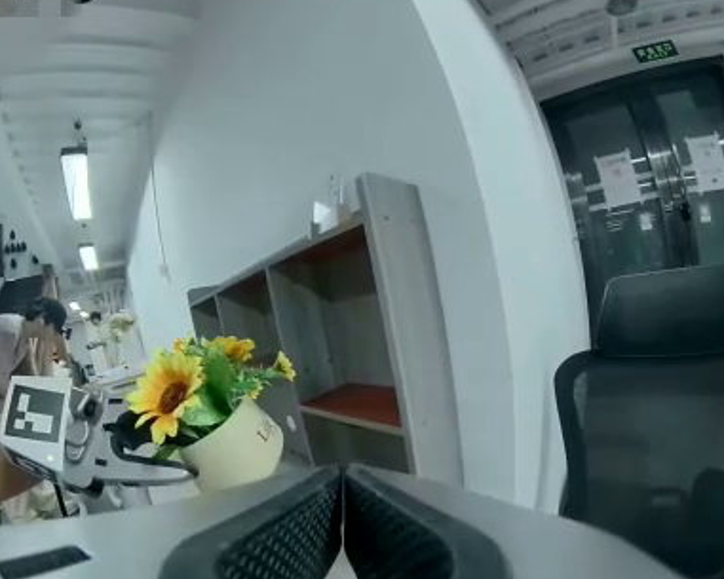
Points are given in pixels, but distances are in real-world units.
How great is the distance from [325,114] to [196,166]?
0.700 m

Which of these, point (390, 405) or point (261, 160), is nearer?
point (390, 405)

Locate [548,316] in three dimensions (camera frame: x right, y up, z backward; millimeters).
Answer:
(369, -44, -517)

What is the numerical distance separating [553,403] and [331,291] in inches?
20.07

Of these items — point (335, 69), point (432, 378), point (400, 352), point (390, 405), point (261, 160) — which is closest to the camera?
point (400, 352)

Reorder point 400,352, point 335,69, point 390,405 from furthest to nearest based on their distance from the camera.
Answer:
point 335,69, point 390,405, point 400,352

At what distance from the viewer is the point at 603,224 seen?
6.101 feet

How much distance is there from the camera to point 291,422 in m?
0.682

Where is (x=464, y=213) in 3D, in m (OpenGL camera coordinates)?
(0.120, 0.091, -0.331)

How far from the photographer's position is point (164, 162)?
48.83 inches

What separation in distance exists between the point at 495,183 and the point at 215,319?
830 millimetres

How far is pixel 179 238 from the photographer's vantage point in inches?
44.53

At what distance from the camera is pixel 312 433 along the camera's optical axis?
441mm

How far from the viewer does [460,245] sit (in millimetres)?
338

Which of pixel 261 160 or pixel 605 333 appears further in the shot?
pixel 261 160

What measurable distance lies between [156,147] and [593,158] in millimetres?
2958

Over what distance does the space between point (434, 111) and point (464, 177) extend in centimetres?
9.9

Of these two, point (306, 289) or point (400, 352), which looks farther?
point (306, 289)

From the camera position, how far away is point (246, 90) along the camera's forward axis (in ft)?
2.070

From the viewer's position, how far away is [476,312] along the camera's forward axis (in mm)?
333

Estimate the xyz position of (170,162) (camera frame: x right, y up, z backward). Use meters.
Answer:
(-0.888, 0.628, -1.167)

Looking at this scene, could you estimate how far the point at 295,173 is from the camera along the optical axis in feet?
1.736

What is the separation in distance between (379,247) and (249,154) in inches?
21.02
